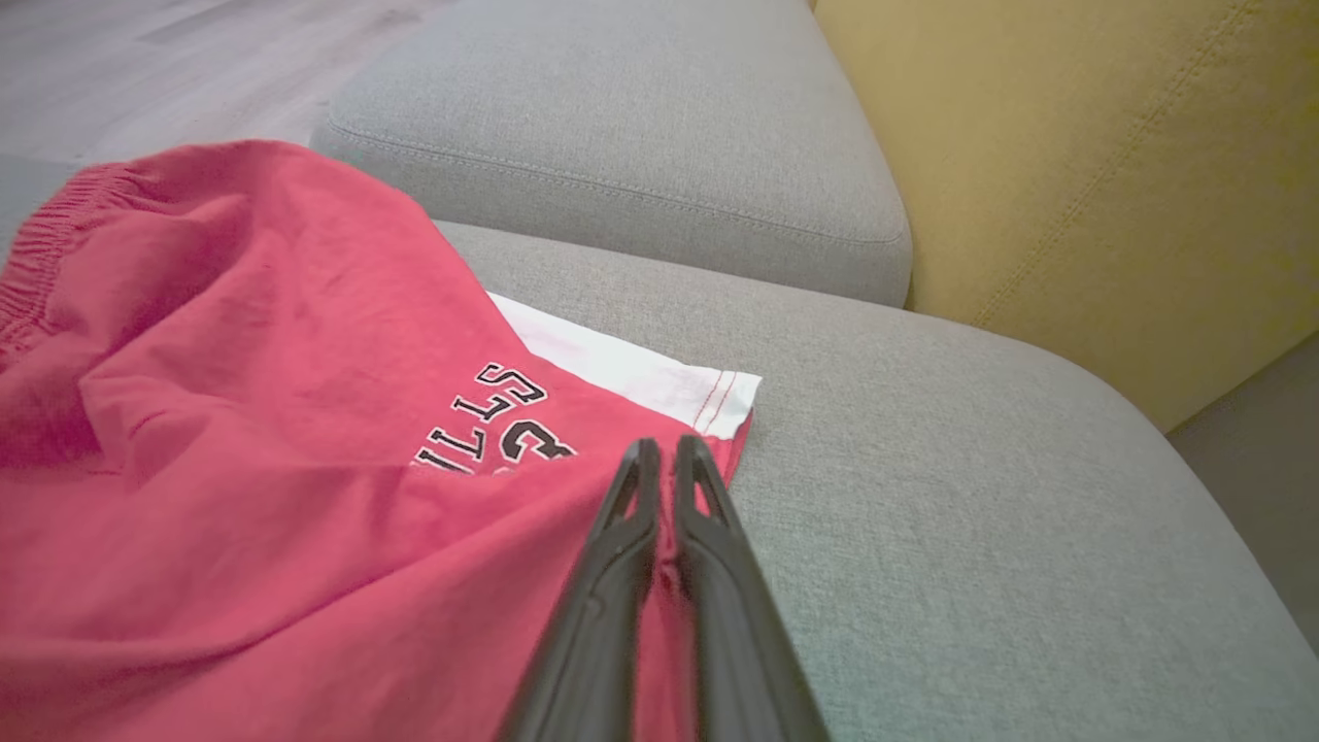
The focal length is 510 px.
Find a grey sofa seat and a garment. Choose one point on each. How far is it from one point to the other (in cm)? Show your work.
Grey sofa seat: pixel (643, 127), depth ≈ 43.2 cm
Garment: pixel (285, 467), depth ≈ 10.5 cm
Gap across the image ≈ 26.4 cm
Depth gap = 43.2 - 10.5 = 32.7 cm
Distance = √(gap across the image² + depth gap²) = √(26.4² + 32.7²) = 42.0 cm
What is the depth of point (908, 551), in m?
0.186
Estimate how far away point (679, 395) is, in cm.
19.8
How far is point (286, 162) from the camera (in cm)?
20.4
